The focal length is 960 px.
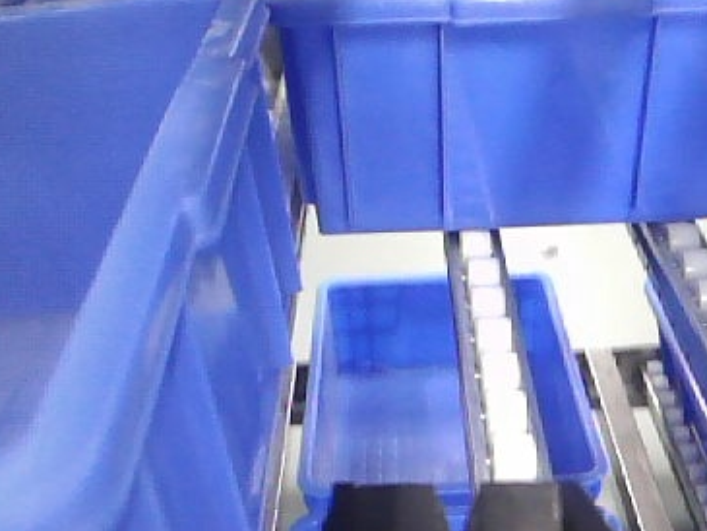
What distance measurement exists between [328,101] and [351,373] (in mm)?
773

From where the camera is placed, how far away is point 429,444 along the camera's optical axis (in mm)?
1286

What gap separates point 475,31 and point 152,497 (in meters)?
0.422

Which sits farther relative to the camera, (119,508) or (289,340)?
(289,340)

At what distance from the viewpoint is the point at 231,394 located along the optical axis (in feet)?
1.156

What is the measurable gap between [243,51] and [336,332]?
0.974 meters

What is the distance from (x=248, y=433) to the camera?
15.26 inches

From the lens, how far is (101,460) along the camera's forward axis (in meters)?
0.200

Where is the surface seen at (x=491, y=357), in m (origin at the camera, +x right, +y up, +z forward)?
(0.077, -0.053, 0.539)

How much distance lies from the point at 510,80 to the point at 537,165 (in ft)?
0.207

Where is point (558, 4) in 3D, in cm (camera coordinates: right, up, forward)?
(12.8, 16.3, 59.4)

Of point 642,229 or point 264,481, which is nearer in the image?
point 264,481

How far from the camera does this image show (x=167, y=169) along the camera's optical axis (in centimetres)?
29.2

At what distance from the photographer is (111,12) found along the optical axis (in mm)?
478

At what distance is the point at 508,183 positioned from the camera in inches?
25.42

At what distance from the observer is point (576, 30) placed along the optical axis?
0.599 meters

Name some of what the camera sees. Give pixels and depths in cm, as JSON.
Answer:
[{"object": "blue bin", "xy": [0, 243], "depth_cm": 53.3}, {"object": "small blue tray", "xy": [388, 380], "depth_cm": 134.6}]

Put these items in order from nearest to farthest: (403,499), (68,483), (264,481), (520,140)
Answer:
1. (403,499)
2. (68,483)
3. (264,481)
4. (520,140)
